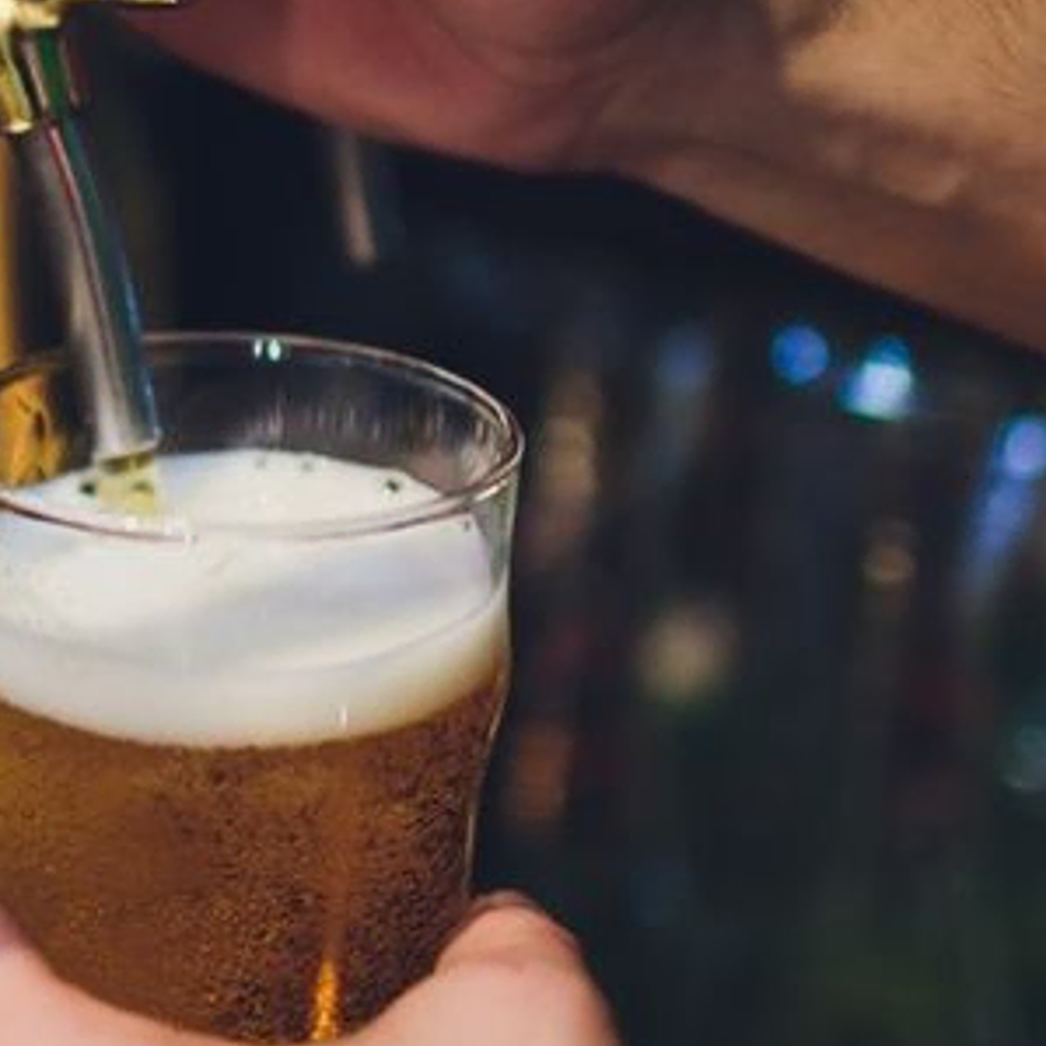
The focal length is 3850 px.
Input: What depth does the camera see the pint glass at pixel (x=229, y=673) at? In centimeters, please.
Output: About 59.9 cm.
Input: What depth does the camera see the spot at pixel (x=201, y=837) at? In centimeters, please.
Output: About 59.6 cm.
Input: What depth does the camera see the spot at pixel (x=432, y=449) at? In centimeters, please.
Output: About 66.6 cm.
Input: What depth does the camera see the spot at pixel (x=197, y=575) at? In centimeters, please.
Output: About 61.1 cm.
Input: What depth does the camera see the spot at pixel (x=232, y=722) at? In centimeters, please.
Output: About 59.5 cm.
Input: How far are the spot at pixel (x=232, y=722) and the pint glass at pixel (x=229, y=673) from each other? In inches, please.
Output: About 0.3 in.
